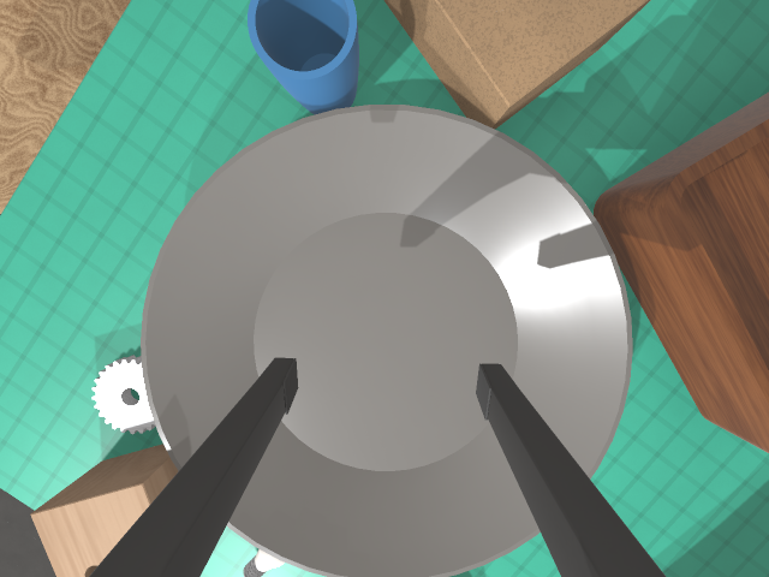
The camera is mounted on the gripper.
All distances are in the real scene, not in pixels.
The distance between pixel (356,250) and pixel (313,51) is 4 inches.
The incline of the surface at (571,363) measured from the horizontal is 31 degrees.
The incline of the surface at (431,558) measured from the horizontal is 33 degrees.
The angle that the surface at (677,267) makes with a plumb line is 0 degrees.
